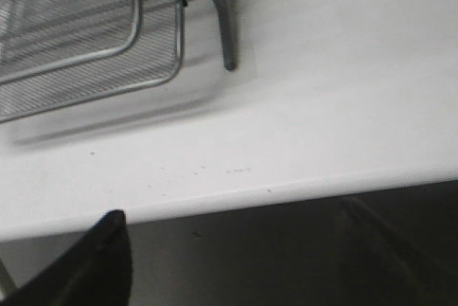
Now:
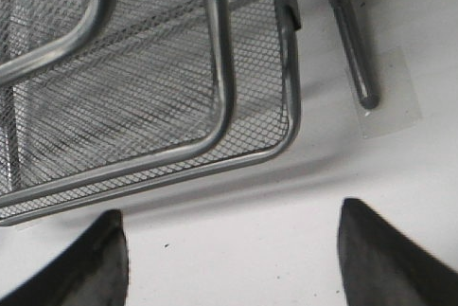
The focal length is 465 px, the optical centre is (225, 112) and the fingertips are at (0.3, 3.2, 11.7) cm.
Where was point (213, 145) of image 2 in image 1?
[127, 48]
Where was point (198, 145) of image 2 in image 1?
[118, 48]
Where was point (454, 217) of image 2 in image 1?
[264, 130]
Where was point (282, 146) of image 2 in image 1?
[170, 74]
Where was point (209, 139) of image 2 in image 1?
[125, 45]
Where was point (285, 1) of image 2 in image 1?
out of view
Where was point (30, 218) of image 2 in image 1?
out of view
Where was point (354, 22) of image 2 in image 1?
[228, 21]
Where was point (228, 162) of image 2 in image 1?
[138, 85]
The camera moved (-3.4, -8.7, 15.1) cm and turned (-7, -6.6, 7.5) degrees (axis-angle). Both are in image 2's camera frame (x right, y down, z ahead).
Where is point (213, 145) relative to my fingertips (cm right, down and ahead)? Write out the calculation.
Same point in image 1: (127, 48)
Lens distortion: small
Without the rotation = (127, 48) rotated by (7, 6.6, -7.5) degrees = (169, 1)
Disparity in y = 1 − 145 = -144 px
Pixels from centre = 1 − 112 = -111 px
Depth = (focal length × move down − pixels from centre × move ahead) ÷ disparity = (465 × (-8.7) − (-111) × 15.1) ÷ (-144) = (-4045.5 − (-1676.1)) ÷ (-144) = -2369.4 ÷ (-144) = 16.5 cm
Right of the camera = (x − centre x) × depth ÷ focal length = (213 − 225) × 16.5 ÷ 465 = -0.4 cm
Down from the camera = (y − centre y) × depth ÷ focal length = (145 − 112) × 16.5 ÷ 465 = 1.2 cm
Offset = (right, down, depth) − fingertips = (-0.4, 1.2, 16.5) − (0.3, 3.2, 11.7) = (-0.7, -2.0, 4.8) cm
Between the fingers? no
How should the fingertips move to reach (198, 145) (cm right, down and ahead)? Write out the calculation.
Same point in image 1: (118, 48)
Lens distortion: small
Without the rotation = (118, 48) rotated by (7, 6.6, -7.5) degrees = (160, 2)
Disparity in y = 2 − 145 = -143 px
Pixels from centre = 2 − 112 = -110 px
Depth = (focal length × move down − pixels from centre × move ahead) ÷ disparity = (465 × (-8.7) − (-110) × 15.1) ÷ (-143) = (-4045.5 − (-1661)) ÷ (-143) = -2384.5 ÷ (-143) = 16.7 cm
Right of the camera = (x − centre x) × depth ÷ focal length = (198 − 225) × 16.7 ÷ 465 = -1.0 cm
Down from the camera = (y − centre y) × depth ÷ focal length = (145 − 112) × 16.7 ÷ 465 = 1.2 cm
Offset = (right, down, depth) − fingertips = (-1.0, 1.2, 16.7) − (0.3, 3.2, 11.7) = (-1.3, -2.0, 5.0) cm
Between the fingers? no
